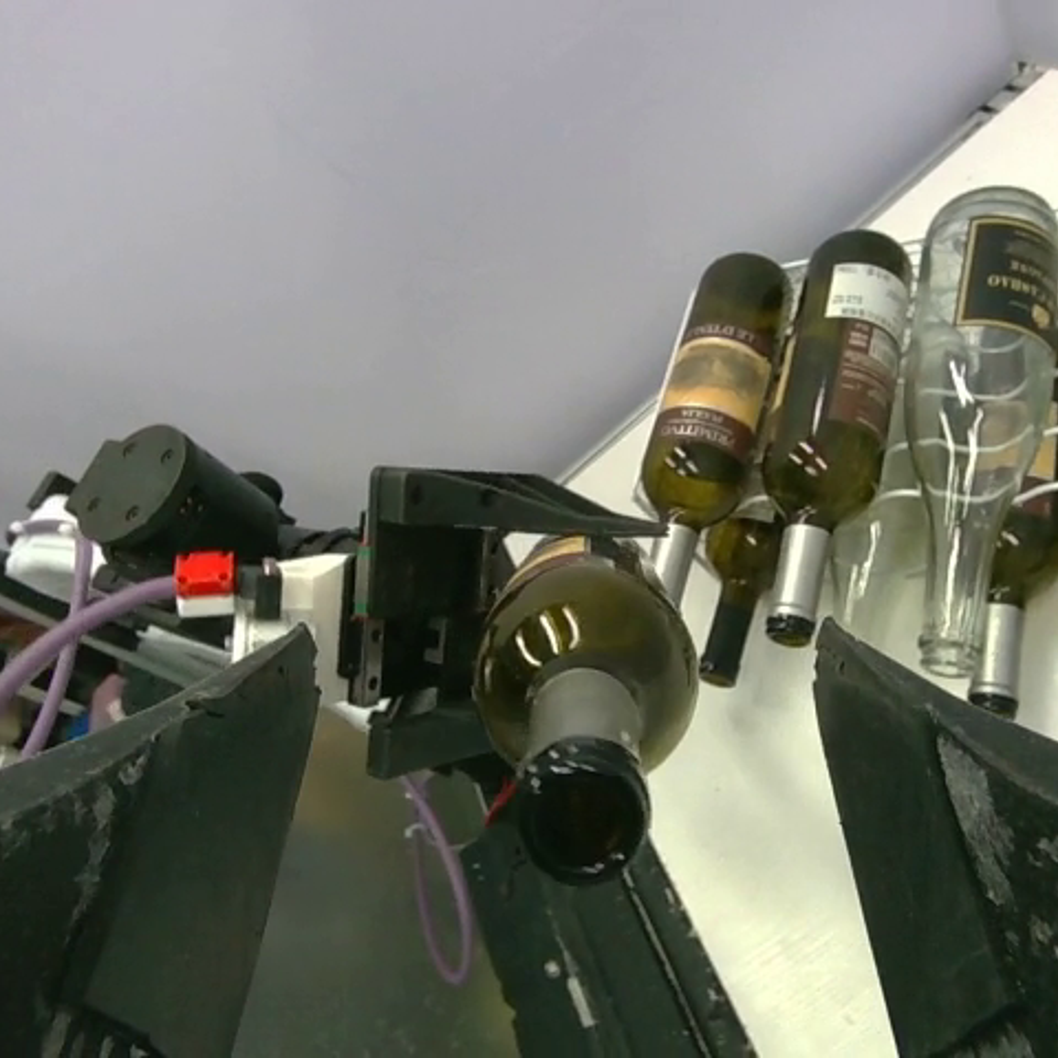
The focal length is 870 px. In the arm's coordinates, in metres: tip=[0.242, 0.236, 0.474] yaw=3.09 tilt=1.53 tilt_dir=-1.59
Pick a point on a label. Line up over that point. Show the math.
Label: at (1008, 285)
Where the gripper would land: (1040, 1008)
Offset right in the image ≈ 0.112 m (as if seen from straight overhead; perspective puts the point's pixel left of the landing spot)
Offset up in the image ≈ 0.333 m
Image right, in the arm's axes = (cos(yaw), sin(yaw)) = (cos(3.09), sin(3.09)) = (-0.999, 0.052)
Image up, in the arm's axes = (-sin(yaw), cos(yaw)) = (-0.052, -0.999)
Move = offset right · image right + offset up · image up = 0.112 · (-0.999, 0.052) + 0.333 · (-0.052, -0.999) = (-0.129, -0.327) m
Goal = tip + move = (0.242, 0.236) + (-0.129, -0.327) = (0.113, -0.091) m
Length of the move = √((-0.129)² + (-0.327)²) = 0.352 m
Already lined up (within 0.02 m)? 0.352 ≥ 0.02, so no
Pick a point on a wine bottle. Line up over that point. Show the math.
Wine bottle: at (823, 461)
Where the gripper would land: (1040, 1008)
Offset right in the image ≈ -0.016 m
Offset up in the image ≈ 0.274 m
Image right, in the arm's axes = (cos(yaw), sin(yaw)) = (cos(3.09), sin(3.09)) = (-0.999, 0.052)
Image up, in the arm's axes = (-sin(yaw), cos(yaw)) = (-0.052, -0.999)
Move = offset right · image right + offset up · image up = -0.016 · (-0.999, 0.052) + 0.274 · (-0.052, -0.999) = (0.002, -0.275) m
Goal = tip + move = (0.242, 0.236) + (0.002, -0.275) = (0.244, -0.039) m
Length of the move = √(0.002² + (-0.275)²) = 0.275 m
Already lined up (within 0.02 m)? 0.275 ≥ 0.02, so no
